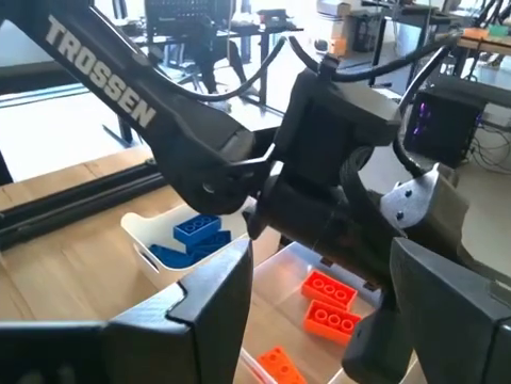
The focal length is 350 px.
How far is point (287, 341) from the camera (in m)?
0.41
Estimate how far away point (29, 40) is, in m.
0.90
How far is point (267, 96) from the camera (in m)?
3.79
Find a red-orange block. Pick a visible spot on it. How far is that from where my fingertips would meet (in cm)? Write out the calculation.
Where the fingertips would meet: at (327, 251), depth ≈ 10.9 cm
Red-orange block: at (323, 288), depth ≈ 44.9 cm
Ahead = object depth − fingertip depth = 44.9 − 10.9 = 34.0 cm
Right of the fingertips ≈ 2.8 cm
Down from the fingertips ≈ 10.6 cm
Total distance = √(ahead² + right² + down²) = √(34.0² + 2.8² + 10.6²) = 35.7 cm
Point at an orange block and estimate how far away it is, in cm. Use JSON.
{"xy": [276, 362], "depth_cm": 35.8}
